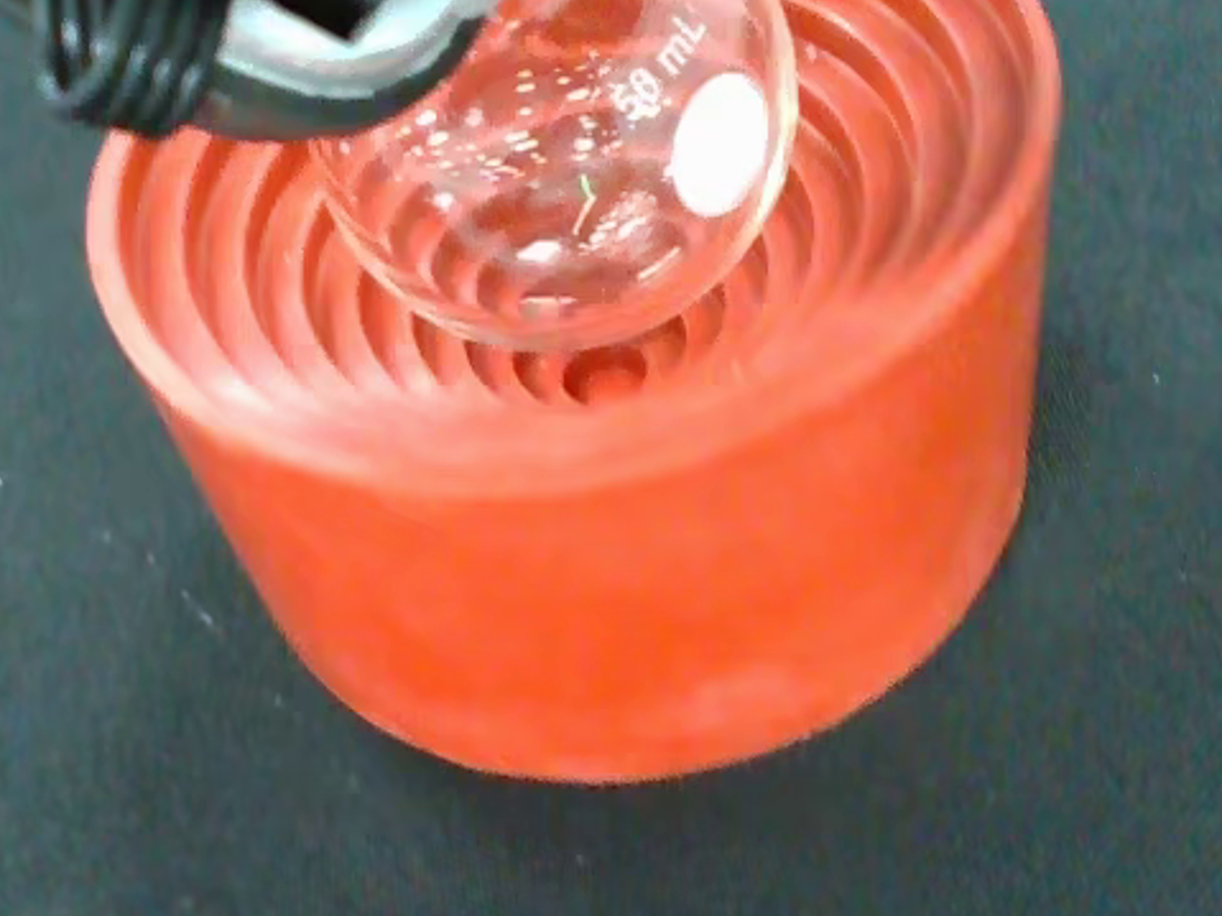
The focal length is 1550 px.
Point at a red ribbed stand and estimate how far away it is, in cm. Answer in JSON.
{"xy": [639, 544], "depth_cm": 13.0}
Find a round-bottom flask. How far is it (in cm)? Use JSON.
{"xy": [575, 146], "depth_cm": 14.3}
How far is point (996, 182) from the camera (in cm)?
13.9
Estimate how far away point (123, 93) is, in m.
0.109
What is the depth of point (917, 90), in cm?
15.5
